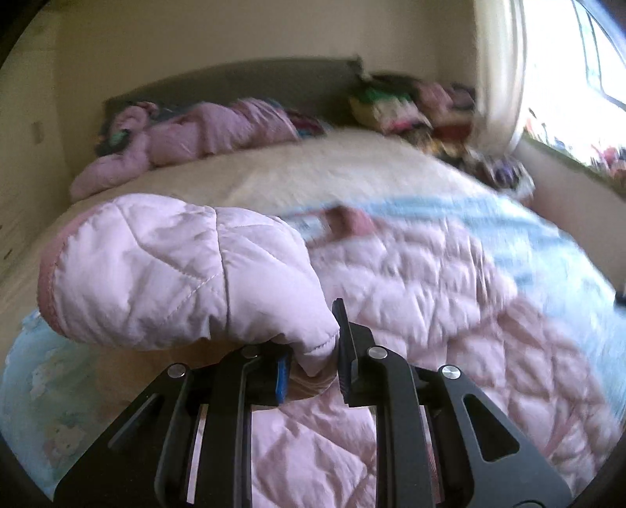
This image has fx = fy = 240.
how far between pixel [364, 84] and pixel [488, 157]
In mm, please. 1043 millimeters.
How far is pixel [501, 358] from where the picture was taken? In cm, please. 17 centimeters.
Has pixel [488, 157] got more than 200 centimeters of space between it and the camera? No.
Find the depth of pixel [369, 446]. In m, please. 0.13 meters.
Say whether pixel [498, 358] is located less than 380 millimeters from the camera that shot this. Yes.
